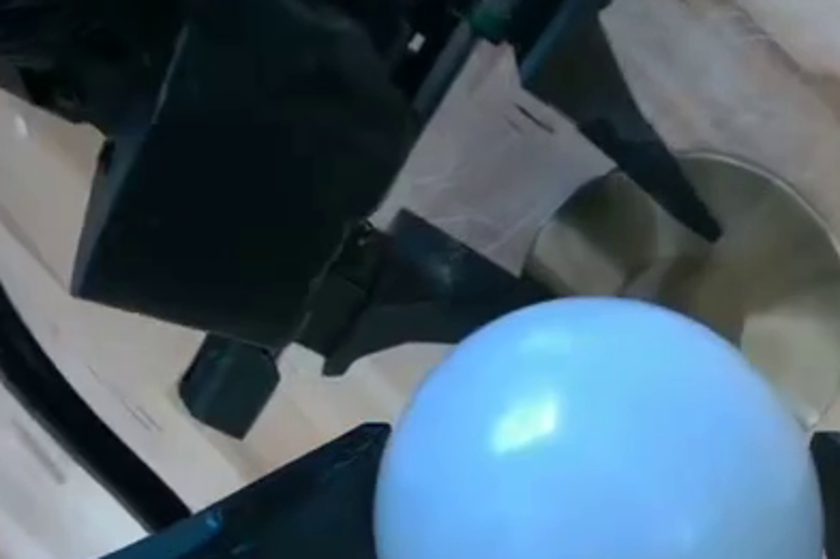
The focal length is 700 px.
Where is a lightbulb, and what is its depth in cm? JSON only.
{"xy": [603, 527], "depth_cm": 8.2}
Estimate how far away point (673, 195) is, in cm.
18.0
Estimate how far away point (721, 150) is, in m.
0.207
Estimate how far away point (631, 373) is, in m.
0.088
